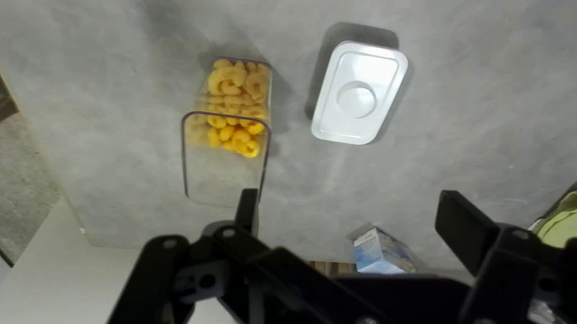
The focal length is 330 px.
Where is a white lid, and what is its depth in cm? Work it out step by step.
Location: (367, 66)
Opposite edges: (322, 83), (391, 104)
Size in pixels = √((391 - 322)² + (104 - 83)²) = 72 px
Physical size ≈ 10.8 cm
Distance = focal length · physical size / size in pixels = 330 · 10.8 / 72 = 49.5 cm
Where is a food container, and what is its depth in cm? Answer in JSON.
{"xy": [235, 93], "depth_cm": 46.4}
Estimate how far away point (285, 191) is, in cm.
66.9
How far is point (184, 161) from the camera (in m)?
0.415
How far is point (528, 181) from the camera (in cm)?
62.8
